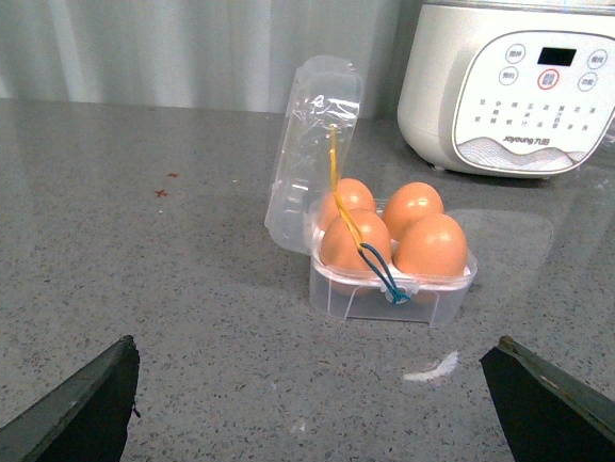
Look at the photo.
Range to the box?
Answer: 7.8 inches
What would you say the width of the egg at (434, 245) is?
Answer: 1.5 inches
